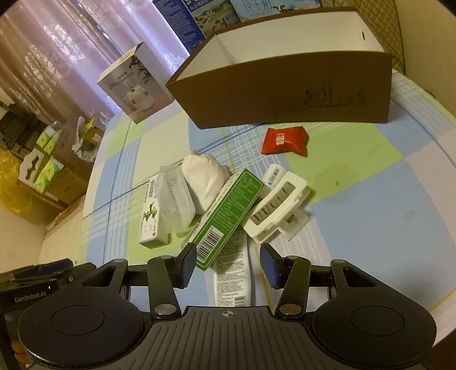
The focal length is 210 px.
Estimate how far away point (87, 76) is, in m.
1.151
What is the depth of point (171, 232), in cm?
29.5
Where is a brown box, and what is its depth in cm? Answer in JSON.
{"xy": [299, 94], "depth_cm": 25.6}
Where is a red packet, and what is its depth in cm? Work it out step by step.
Location: (285, 141)
Endpoints: (284, 153), (285, 128)
Size in the image = √((285 - 284)² + (153 - 128)²) = 25 px
Actual size ≈ 3.5 cm
Depth = focal length · actual size / size in the image = 210 · 3.5 / 25 = 29.4 cm
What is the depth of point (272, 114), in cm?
31.0
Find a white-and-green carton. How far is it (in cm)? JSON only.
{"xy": [149, 216], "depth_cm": 30.6}
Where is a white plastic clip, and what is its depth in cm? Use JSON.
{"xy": [278, 209], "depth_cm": 22.2}
